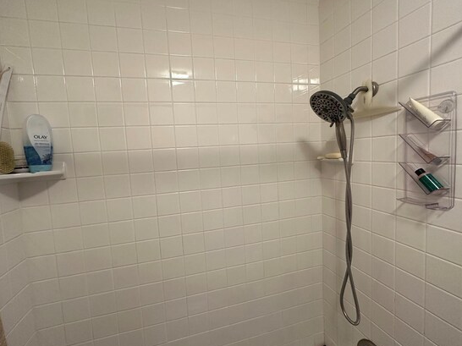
The direct distance between the white plastic shelf at (20, 176) and the clear plastic shower caddy at (429, 152) works out to 127 cm.
Based on the photo, the length of the clear plastic shower caddy at (429, 152) is estimated at 34 cm.
Width-wise, the clear plastic shower caddy at (429, 152) comes in at 16 cm.
